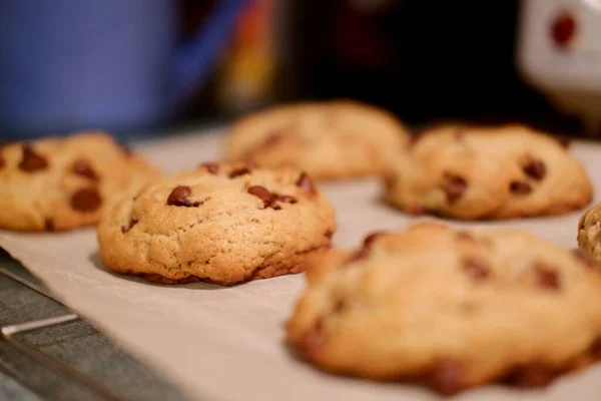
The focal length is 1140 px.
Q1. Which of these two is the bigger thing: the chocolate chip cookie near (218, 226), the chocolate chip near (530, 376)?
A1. the chocolate chip cookie

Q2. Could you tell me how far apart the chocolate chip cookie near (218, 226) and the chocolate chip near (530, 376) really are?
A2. 133 mm

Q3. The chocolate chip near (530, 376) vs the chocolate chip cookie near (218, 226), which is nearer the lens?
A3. the chocolate chip

